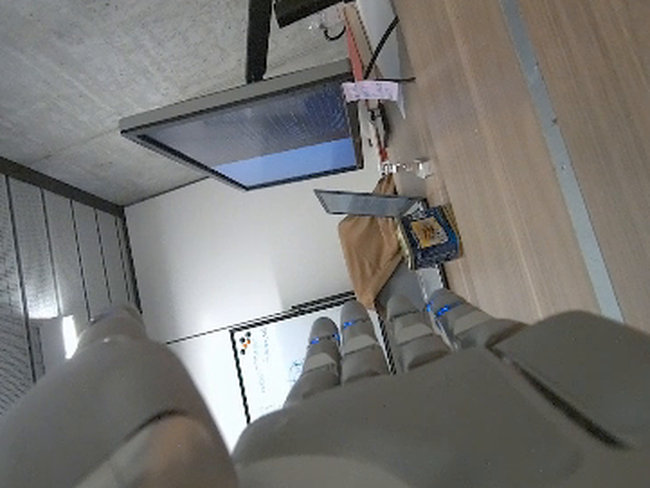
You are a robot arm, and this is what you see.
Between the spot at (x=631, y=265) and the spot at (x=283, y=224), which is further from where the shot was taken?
The spot at (x=283, y=224) is the farther one.

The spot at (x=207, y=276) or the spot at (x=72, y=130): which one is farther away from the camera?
The spot at (x=207, y=276), I'd say.

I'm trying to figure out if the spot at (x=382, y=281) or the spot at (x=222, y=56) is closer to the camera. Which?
The spot at (x=222, y=56) is closest.

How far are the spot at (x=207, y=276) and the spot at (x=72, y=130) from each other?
3.3 ft

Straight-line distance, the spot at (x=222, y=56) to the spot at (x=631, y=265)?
I'd say 5.1 ft.

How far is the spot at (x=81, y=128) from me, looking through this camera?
That's 5.4 ft.

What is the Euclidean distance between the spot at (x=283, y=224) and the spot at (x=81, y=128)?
Best guess: 3.7 ft.

